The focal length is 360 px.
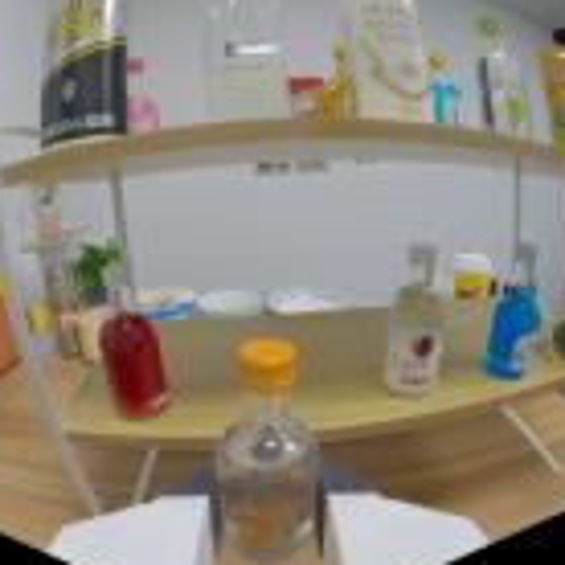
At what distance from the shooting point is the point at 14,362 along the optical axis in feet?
1.898

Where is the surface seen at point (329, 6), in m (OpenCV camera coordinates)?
(0.319, -1.676, 1.663)

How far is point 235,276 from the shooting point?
207.2cm

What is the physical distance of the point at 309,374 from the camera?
0.262 m

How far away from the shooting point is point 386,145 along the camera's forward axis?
0.175 metres

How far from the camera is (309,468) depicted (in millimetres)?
98

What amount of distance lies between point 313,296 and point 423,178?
5.479 ft

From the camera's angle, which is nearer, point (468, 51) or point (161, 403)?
point (161, 403)

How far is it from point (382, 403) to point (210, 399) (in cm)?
11.6

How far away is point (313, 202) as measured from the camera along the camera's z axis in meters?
1.990

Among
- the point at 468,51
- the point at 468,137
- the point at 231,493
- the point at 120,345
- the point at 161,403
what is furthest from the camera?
the point at 468,51

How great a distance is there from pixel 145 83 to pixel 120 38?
1.982 meters

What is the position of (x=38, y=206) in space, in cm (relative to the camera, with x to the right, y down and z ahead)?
(-93.6, -30.1, 113.0)

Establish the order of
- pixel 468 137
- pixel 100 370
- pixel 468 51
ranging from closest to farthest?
1. pixel 468 137
2. pixel 100 370
3. pixel 468 51

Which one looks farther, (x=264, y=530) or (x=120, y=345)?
(x=120, y=345)

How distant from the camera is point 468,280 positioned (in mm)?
663

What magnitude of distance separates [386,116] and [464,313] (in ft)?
0.866

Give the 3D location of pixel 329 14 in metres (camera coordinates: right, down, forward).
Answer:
(0.314, -1.611, 1.680)

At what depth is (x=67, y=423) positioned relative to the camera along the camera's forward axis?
19.6cm

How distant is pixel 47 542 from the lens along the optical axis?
0.717 feet

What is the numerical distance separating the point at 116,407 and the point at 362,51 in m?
0.267

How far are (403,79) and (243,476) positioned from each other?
0.653 feet

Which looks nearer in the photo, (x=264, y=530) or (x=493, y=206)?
(x=264, y=530)
